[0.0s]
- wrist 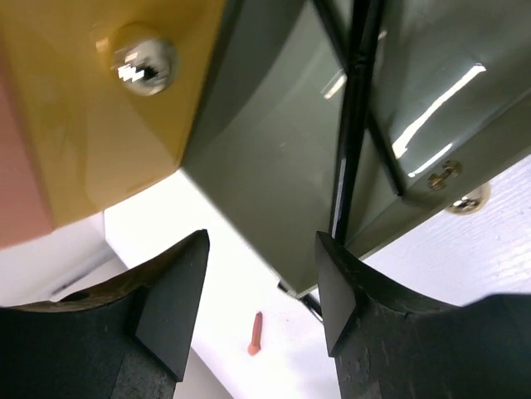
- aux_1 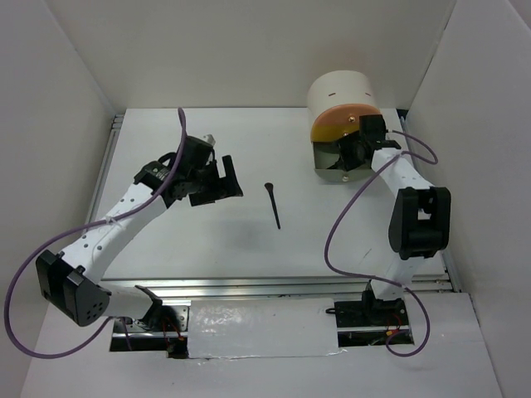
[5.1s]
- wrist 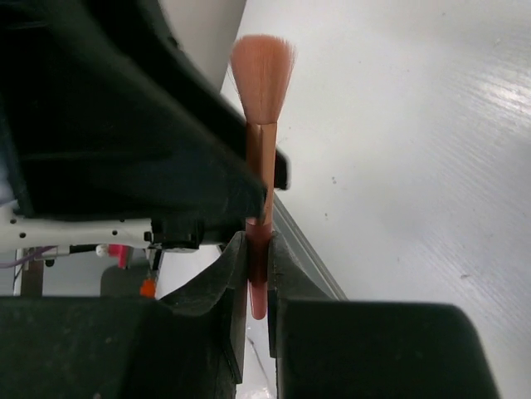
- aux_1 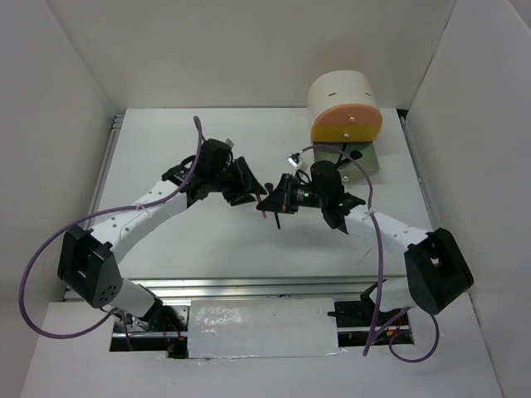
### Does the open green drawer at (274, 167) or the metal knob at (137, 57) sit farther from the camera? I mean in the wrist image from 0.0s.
Looks like the open green drawer.

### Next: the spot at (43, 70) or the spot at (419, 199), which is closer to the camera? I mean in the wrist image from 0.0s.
The spot at (43, 70), I think.

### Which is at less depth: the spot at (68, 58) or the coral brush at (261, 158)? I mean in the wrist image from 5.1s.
The spot at (68, 58), by the look of it.

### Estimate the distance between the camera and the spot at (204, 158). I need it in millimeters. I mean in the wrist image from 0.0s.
I'd say 217 mm.

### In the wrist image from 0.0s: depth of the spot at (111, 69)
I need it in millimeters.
About 112 mm.

